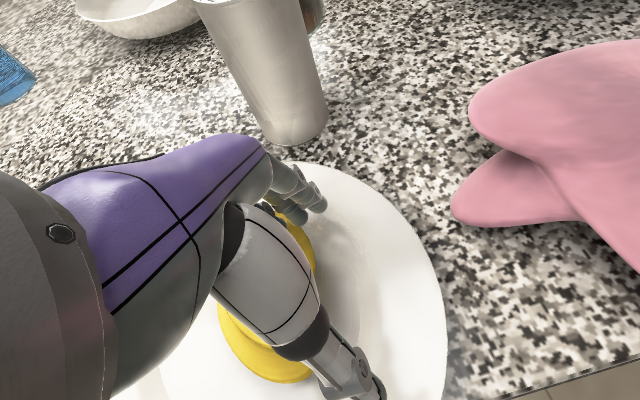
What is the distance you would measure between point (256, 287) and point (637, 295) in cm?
23.5

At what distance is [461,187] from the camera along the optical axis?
0.786 feet

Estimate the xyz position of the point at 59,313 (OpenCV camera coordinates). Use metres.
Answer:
(-0.036, 0.015, 0.043)

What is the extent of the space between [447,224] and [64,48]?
65.8 centimetres

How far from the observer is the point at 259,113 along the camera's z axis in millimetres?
278

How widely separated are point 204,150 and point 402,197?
0.614 feet

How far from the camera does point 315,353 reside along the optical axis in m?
0.108

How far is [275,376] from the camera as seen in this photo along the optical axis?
0.630ft

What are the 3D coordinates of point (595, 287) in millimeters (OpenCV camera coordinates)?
(172, 55, 197)

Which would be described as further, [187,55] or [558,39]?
[187,55]

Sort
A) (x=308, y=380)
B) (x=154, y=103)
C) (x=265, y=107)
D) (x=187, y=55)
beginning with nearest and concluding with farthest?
(x=308, y=380) → (x=265, y=107) → (x=154, y=103) → (x=187, y=55)

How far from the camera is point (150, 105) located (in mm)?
395

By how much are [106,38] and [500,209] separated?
618mm

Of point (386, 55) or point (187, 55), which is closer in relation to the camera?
point (386, 55)

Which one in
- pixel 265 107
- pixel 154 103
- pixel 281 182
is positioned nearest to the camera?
pixel 281 182

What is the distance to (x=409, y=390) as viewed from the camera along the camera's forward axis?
0.590 feet

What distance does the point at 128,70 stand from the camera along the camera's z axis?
1.470 feet

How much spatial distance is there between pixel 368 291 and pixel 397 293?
2.0 cm

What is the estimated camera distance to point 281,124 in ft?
0.927

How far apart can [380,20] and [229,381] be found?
0.399 metres

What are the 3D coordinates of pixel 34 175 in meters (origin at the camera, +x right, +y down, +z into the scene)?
(-0.339, -0.029, 0.375)

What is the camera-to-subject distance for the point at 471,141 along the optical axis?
10.56 inches

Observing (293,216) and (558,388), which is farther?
(558,388)
